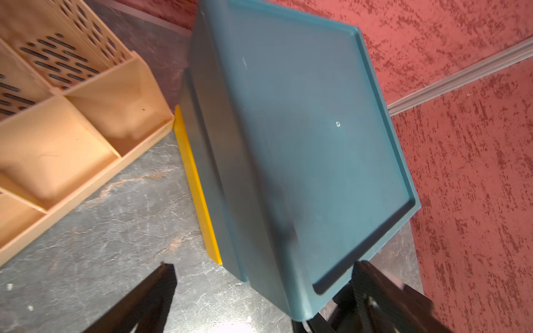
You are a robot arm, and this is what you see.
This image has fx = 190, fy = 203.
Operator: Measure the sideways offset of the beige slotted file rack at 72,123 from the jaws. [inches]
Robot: About 8.7 in left, I think.
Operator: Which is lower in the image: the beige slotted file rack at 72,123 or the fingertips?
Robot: The fingertips are lower in the image.
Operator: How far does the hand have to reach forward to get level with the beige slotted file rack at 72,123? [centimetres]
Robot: About 14.9 cm, forward only.
